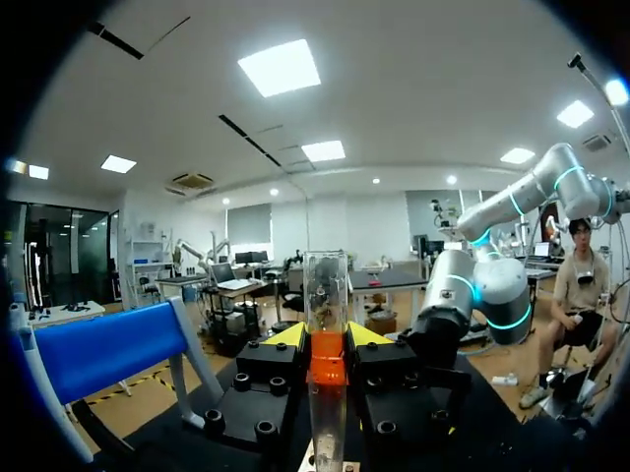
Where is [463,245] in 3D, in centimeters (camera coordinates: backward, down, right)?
(-202.3, -1.2, 157.0)

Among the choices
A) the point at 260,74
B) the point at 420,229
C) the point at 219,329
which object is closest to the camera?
the point at 260,74

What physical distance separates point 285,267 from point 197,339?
246.0 cm

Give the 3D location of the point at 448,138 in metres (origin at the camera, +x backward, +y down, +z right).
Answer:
(-2.431, -1.625, 1.838)

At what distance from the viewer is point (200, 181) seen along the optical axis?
137.37 inches

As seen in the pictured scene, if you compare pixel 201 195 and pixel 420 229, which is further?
pixel 420 229

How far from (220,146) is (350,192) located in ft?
11.51

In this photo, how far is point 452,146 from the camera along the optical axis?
2.66m

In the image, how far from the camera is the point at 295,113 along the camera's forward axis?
2.02 metres

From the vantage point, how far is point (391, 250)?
5.10 meters

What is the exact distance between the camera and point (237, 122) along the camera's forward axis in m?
2.01

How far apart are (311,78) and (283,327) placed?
2351 mm

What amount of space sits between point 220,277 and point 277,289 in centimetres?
80.2

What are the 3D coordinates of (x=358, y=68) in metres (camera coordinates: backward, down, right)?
(-1.335, -1.583, 0.294)

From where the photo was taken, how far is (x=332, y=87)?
160.4 cm

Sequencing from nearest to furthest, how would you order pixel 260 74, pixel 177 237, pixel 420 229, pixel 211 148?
pixel 260 74, pixel 211 148, pixel 177 237, pixel 420 229

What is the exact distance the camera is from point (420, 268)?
4694 mm

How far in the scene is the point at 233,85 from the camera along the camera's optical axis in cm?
137.0

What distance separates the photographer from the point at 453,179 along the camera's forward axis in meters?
4.02

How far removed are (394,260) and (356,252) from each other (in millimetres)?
978

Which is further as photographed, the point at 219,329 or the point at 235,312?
the point at 235,312

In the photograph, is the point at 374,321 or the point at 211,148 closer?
the point at 374,321

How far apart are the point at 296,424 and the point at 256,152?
329.4 centimetres
